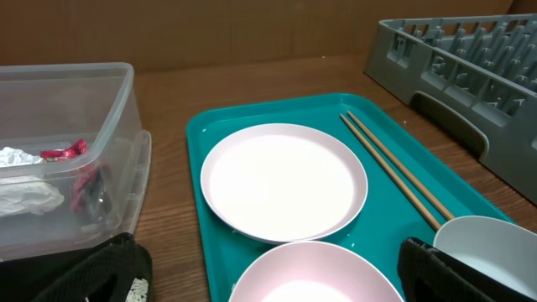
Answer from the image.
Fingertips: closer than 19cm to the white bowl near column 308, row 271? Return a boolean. true
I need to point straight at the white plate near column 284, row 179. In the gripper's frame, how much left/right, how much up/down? 1.8cm right, then 9.9cm down
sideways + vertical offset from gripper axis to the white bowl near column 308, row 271 3.2cm right, then 10.7cm down
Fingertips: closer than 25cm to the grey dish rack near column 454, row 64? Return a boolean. false
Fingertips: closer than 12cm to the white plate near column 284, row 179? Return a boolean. false
